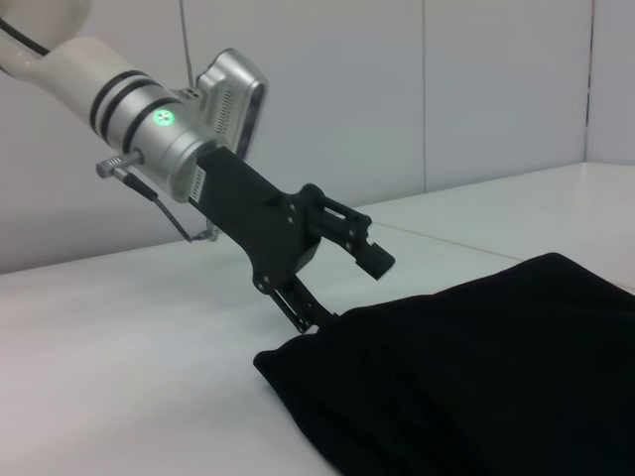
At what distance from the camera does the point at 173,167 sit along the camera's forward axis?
1.353 ft

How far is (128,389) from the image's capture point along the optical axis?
40.2cm

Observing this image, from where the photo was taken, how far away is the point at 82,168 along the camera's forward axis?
745 mm

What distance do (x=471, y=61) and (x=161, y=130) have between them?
0.74 m

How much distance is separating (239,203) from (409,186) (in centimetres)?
64.0

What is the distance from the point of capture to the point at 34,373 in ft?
1.43

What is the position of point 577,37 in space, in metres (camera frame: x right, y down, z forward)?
(0.475, -0.378, 1.134)

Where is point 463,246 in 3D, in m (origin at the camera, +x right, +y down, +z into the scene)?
(0.160, 0.008, 0.685)

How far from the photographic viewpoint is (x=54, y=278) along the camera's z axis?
0.67 m

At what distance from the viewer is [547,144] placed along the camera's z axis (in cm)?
115.3

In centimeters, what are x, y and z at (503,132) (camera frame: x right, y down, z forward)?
(32.5, -19.4, 109.3)

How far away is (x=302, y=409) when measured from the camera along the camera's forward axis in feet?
1.16

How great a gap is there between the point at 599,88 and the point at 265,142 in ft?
2.25

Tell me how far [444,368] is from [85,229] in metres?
0.54

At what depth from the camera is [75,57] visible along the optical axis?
426 mm

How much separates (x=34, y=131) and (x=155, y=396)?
1.486 feet

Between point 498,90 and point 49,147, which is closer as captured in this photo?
point 49,147

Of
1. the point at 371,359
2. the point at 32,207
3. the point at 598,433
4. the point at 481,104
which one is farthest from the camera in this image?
the point at 481,104

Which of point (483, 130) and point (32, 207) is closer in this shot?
point (32, 207)

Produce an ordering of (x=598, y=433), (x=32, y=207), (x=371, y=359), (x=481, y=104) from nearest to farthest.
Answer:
(x=598, y=433), (x=371, y=359), (x=32, y=207), (x=481, y=104)

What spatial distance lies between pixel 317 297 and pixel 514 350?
0.20 m

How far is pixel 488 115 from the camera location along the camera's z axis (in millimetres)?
1067

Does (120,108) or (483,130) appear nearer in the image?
(120,108)
